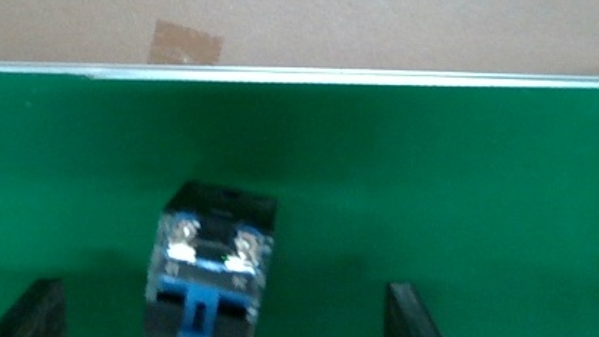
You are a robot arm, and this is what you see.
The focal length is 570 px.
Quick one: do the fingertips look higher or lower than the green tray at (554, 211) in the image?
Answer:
lower
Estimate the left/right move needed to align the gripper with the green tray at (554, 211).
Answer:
9.4 cm right
